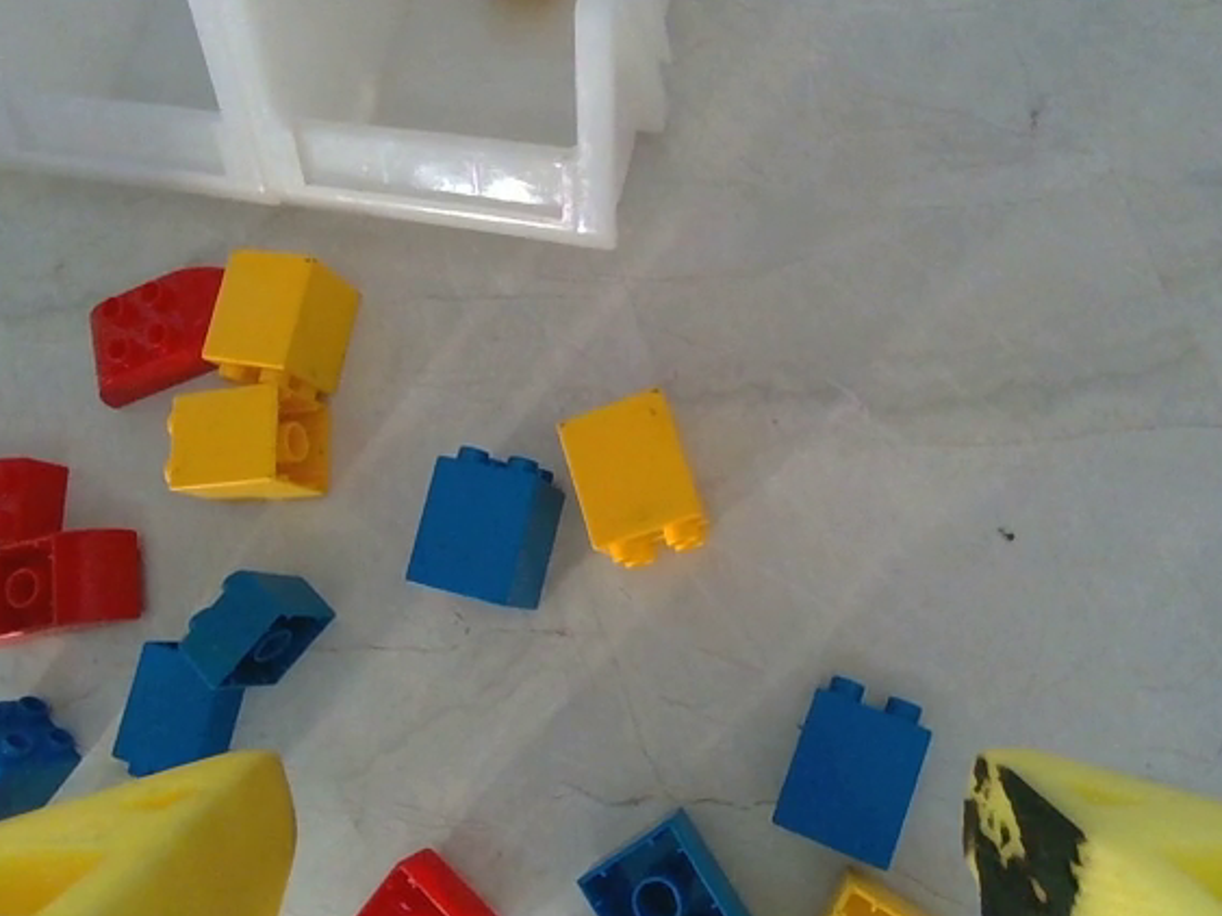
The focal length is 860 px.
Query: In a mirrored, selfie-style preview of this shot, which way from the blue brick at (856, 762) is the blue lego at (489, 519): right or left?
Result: right
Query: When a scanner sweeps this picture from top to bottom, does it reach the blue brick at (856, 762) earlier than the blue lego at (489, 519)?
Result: no
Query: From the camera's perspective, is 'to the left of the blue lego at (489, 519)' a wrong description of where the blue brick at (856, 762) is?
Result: yes
